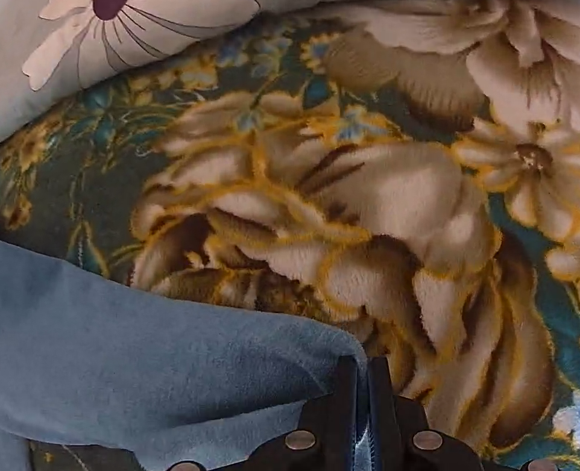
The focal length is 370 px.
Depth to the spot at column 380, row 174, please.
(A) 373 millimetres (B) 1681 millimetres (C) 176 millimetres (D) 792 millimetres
(C)

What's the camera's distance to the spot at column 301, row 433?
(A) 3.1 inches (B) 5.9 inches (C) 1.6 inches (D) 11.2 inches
(A)

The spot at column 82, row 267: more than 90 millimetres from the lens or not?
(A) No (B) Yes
(B)

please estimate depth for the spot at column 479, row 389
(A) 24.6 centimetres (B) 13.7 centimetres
(B)

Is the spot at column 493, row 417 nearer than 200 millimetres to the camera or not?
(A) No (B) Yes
(B)

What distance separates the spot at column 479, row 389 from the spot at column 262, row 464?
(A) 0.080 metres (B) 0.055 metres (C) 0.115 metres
(C)

